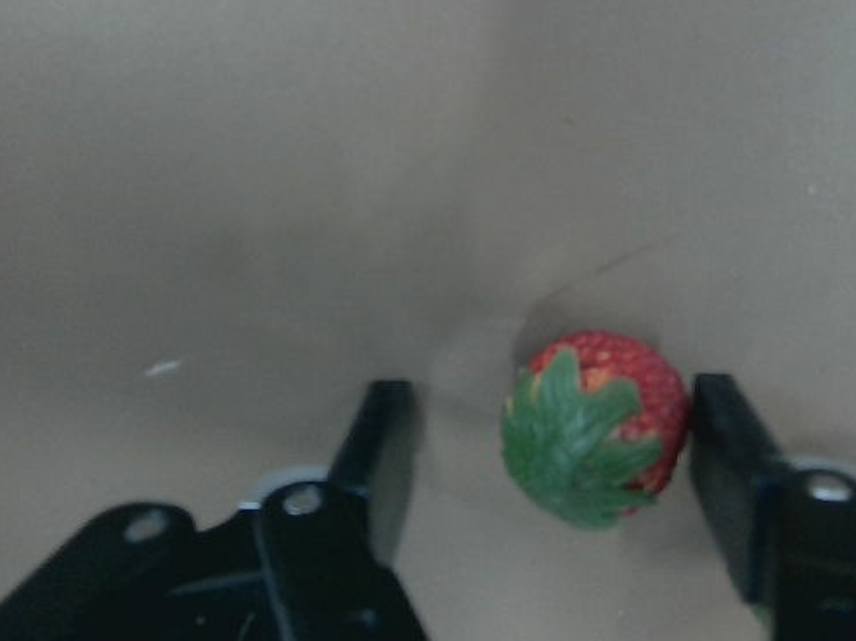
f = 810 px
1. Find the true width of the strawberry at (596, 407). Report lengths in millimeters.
28 mm
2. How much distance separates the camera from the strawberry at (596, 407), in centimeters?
13 cm
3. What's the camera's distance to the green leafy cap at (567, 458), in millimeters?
126 mm
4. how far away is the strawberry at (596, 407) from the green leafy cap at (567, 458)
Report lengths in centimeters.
1 cm
